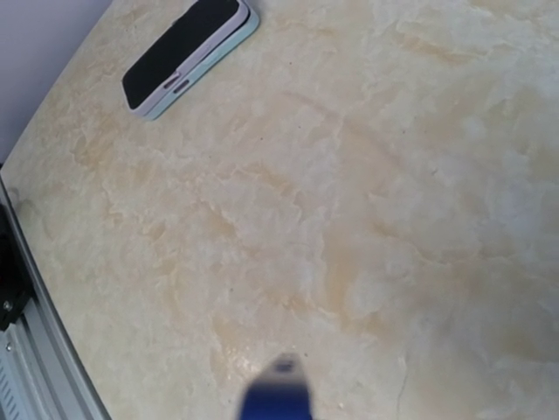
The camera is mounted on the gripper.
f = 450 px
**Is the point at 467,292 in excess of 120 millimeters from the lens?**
yes

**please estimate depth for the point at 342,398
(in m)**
Depth: 0.25 meters.

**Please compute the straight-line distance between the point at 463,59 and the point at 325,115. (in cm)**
About 11 centimeters.

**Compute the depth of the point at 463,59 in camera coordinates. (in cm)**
Its depth is about 28 centimeters.

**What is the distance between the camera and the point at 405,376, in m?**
It's 0.23 meters away.

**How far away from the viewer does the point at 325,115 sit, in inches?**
Approximately 13 inches.

